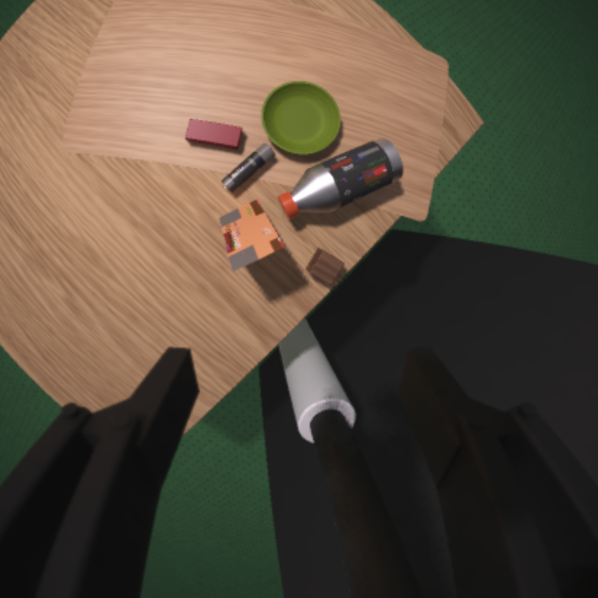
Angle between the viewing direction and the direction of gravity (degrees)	18
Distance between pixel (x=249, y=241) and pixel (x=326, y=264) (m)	0.11
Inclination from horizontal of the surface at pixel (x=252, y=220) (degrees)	64
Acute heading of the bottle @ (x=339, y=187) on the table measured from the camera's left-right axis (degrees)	26
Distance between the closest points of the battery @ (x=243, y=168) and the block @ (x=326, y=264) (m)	0.12
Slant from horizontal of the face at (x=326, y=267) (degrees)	1
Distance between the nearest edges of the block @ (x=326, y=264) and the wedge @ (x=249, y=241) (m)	0.05
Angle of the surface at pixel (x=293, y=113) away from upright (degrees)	90
